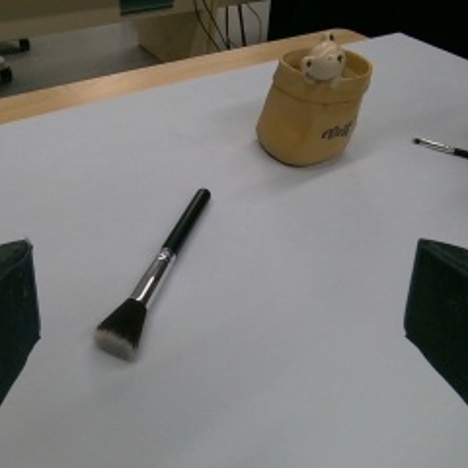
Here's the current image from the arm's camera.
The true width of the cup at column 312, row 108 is 7.3 cm.
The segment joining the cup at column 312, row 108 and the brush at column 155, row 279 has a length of 18.8 cm.
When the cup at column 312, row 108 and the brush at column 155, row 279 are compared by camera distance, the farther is the cup.
